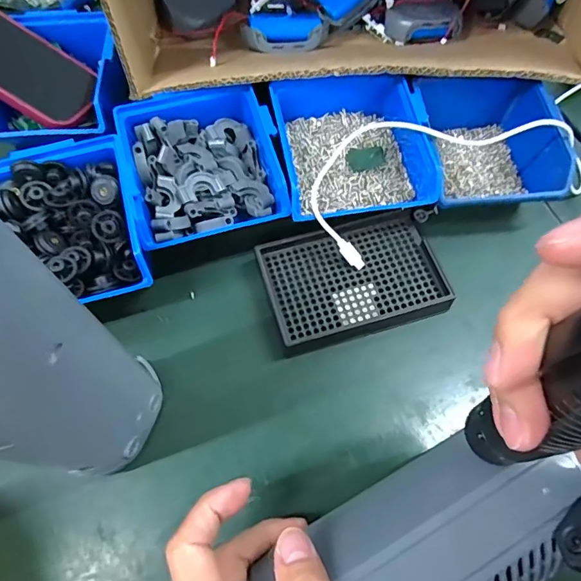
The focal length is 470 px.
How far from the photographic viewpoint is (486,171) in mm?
420

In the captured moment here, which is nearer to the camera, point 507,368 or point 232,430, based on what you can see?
point 507,368

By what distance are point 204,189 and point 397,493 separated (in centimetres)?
27.2

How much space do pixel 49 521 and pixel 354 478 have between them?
0.20m

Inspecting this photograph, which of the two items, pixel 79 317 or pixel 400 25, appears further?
pixel 400 25

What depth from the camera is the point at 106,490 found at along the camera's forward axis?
0.32 meters

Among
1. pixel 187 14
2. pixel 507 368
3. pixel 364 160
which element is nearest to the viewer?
pixel 507 368

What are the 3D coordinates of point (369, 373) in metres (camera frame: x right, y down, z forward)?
(0.058, 0.061, 0.344)

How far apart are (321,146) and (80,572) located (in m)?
0.36

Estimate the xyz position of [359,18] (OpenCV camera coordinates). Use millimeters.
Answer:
(69, -272, 466)

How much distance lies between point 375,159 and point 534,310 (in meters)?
0.29

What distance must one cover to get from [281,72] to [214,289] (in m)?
0.19

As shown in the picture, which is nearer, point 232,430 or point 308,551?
point 308,551

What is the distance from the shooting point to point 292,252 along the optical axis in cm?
38.0

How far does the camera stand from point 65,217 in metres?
0.36

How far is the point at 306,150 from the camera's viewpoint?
1.356 ft

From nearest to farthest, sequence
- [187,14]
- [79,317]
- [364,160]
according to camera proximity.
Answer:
[79,317], [364,160], [187,14]

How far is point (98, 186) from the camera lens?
35.1 centimetres

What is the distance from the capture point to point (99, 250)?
35.6 cm

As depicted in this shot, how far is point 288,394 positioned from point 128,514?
13.3 cm

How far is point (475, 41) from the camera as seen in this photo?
1.537 ft

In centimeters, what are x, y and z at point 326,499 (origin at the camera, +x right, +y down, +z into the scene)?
(2.3, 13.5, 30.2)

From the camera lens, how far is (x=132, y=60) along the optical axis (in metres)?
0.37
